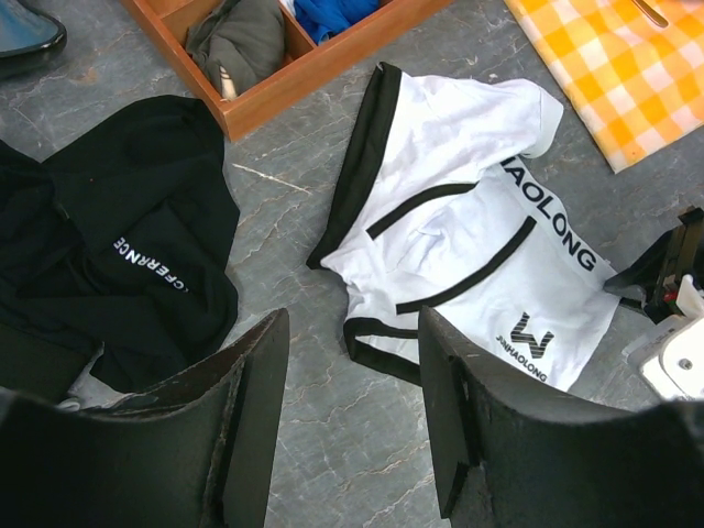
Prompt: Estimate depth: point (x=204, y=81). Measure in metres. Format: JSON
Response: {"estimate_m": 0.308}

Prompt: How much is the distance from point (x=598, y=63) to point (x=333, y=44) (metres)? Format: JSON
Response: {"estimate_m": 0.273}

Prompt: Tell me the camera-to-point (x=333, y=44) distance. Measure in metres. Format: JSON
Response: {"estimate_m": 0.330}

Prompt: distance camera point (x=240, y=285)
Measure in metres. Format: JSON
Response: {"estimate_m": 0.336}

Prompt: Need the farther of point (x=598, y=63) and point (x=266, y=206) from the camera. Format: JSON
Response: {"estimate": "point (x=598, y=63)"}

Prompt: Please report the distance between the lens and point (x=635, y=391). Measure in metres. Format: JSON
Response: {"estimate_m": 0.377}

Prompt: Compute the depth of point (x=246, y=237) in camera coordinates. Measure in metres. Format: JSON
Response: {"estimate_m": 0.343}

